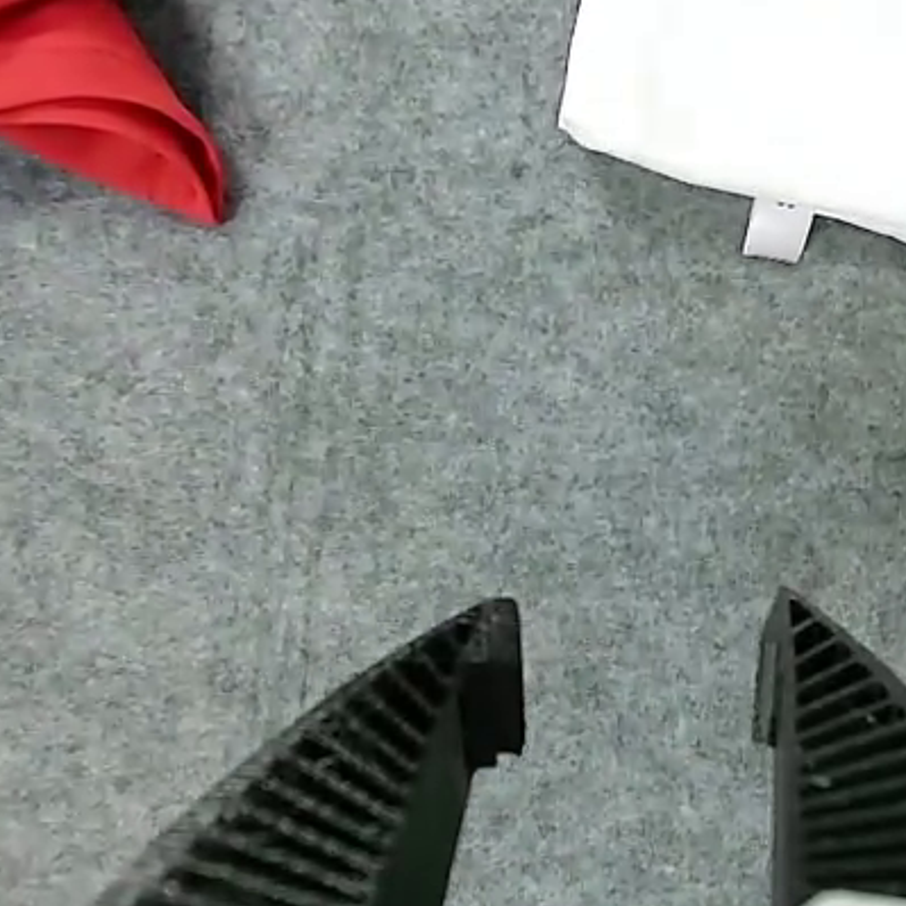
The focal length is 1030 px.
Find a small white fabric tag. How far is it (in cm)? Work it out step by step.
Location: (779, 228)
Endpoints: (749, 226), (807, 236)
Span in pixels = sqrt((807 - 749)^2 + (236 - 226)^2) = 59 px
Actual span: about 1.4 cm
Depth = focal length * actual span / span in pixels = 1030 * 1.4 / 59 = 24.4 cm
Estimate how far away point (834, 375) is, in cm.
25.3
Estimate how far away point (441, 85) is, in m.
0.262
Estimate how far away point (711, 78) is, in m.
0.258
